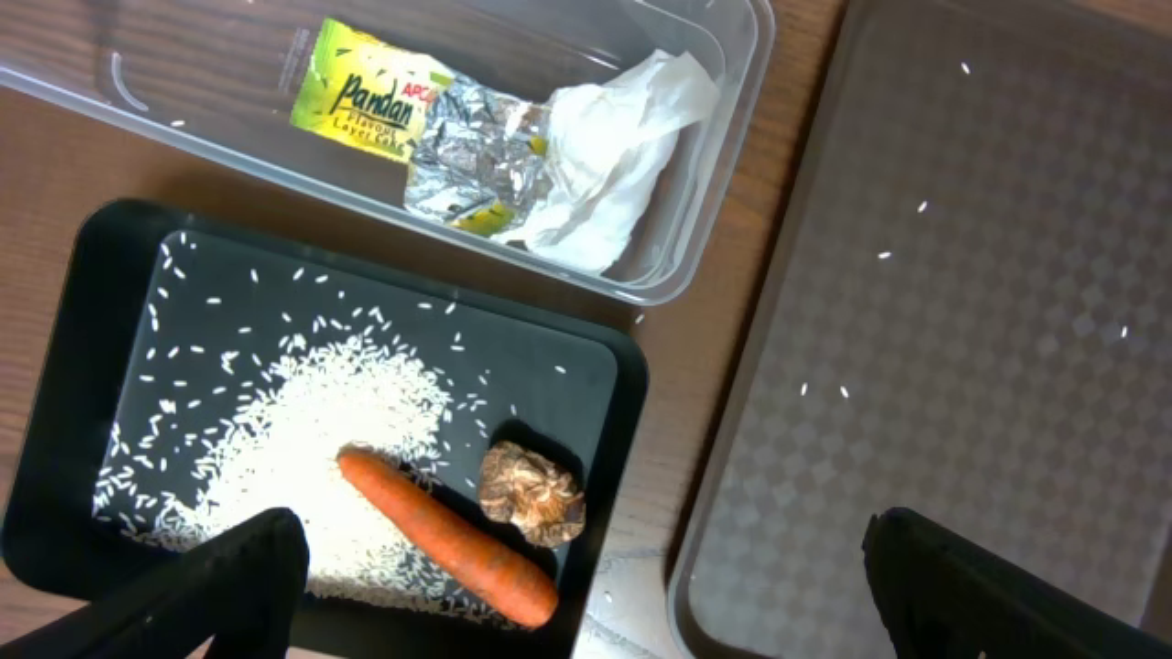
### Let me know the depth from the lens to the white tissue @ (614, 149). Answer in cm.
Somewhere near 28.5 cm.

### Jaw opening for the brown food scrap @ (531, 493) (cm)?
Just about 3.8 cm.

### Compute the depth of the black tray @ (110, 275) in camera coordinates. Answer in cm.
Approximately 28.8 cm.

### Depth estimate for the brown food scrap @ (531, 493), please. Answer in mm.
It's roughly 304 mm from the lens.

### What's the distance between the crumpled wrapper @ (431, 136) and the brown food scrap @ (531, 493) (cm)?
roughly 18.6 cm

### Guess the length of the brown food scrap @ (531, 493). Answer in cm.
I'd put the brown food scrap @ (531, 493) at 6.1 cm.

